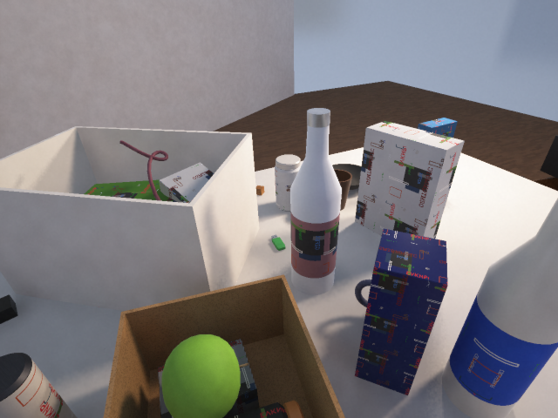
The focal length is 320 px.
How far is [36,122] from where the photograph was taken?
2310mm

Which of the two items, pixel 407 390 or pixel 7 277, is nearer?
pixel 407 390

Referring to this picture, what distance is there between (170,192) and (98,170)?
283mm

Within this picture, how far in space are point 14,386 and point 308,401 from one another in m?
0.30

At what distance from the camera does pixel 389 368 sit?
0.38 metres

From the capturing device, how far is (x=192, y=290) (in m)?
0.46

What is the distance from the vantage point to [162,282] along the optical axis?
46.2 cm

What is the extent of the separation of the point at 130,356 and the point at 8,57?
2635mm

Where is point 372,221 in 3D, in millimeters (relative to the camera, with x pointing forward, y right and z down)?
(673, 200, 27)

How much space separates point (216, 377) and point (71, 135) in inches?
23.26

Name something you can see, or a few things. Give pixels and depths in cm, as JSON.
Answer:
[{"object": "jar", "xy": [285, 178], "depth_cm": 70.9}, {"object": "box", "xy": [405, 178], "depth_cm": 57.2}, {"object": "bottle", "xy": [315, 211], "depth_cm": 44.7}]

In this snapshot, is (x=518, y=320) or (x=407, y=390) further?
(x=407, y=390)

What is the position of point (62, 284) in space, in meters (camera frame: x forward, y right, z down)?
(0.516, -0.354, 0.123)

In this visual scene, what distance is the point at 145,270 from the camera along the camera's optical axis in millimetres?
455

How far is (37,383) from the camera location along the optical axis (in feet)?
1.02

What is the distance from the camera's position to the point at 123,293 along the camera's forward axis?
1.626 ft

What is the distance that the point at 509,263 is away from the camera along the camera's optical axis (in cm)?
29.3

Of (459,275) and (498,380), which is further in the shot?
(459,275)
